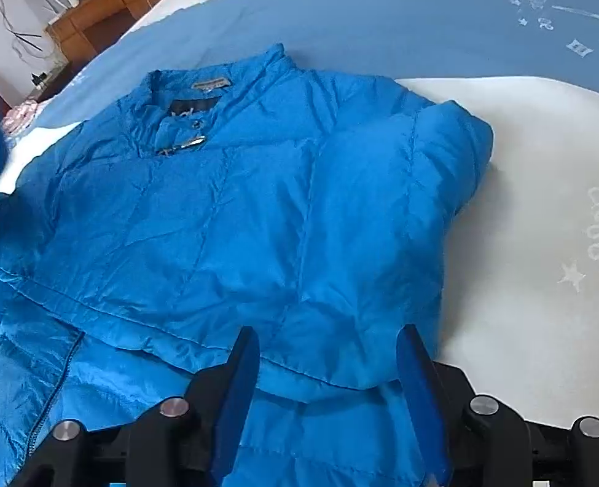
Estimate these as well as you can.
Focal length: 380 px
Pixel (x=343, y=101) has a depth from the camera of 26.7 centimetres.
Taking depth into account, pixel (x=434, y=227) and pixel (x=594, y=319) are 9.9 centimetres apart.
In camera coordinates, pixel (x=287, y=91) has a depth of 29.5 centimetres.
